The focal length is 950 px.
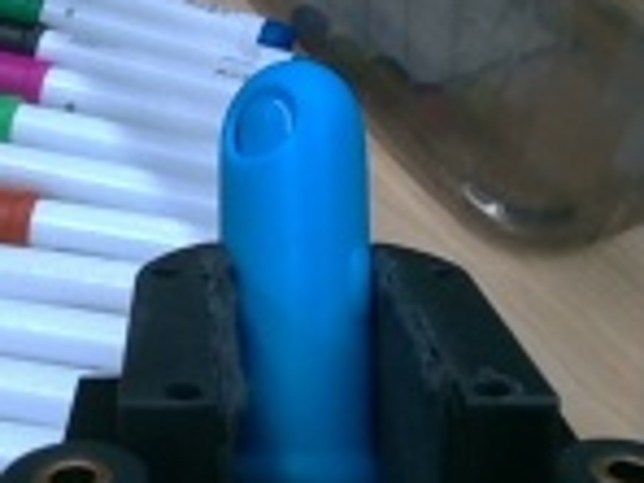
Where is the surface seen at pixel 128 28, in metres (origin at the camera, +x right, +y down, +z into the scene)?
(-0.060, -0.066, 0.288)

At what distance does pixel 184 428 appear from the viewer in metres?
0.072

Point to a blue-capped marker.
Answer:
(298,306)

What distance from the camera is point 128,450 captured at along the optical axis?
0.238 feet

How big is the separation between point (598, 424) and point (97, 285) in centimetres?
12.2

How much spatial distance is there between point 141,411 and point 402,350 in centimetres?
2.7

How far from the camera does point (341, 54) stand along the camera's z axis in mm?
289

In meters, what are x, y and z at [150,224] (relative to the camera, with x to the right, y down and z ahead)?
(-0.043, -0.004, 0.233)

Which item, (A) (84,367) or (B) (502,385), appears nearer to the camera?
(B) (502,385)

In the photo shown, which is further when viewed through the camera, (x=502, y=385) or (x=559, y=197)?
(x=559, y=197)

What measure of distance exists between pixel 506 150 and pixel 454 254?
0.104 feet

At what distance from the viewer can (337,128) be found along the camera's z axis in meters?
0.108

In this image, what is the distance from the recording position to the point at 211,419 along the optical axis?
2.85 inches

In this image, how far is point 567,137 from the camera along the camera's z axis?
0.760ft

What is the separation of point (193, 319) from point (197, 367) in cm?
1.0

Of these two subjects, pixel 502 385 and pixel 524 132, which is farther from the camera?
pixel 524 132

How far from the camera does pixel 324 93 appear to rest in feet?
0.360

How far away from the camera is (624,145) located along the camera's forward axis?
22.7 cm
